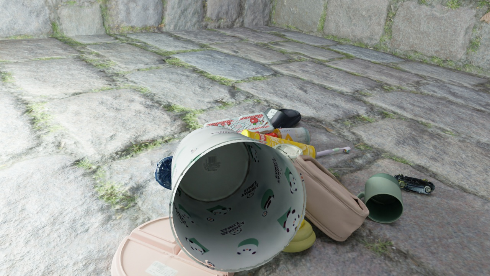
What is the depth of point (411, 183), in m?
0.932
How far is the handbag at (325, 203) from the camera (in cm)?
82.3
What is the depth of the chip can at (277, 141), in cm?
96.6
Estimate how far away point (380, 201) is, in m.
0.807
